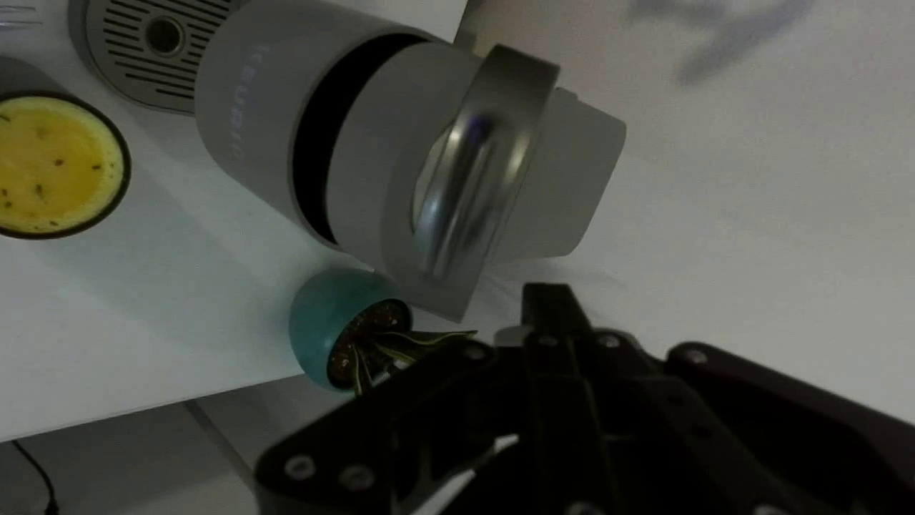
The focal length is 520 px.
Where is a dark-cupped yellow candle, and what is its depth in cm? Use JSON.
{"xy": [61, 154], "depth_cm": 31.6}
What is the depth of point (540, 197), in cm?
33.7
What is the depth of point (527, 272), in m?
0.906
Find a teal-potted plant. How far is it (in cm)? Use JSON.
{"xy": [357, 342], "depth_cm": 60.8}
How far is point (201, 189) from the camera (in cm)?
48.8
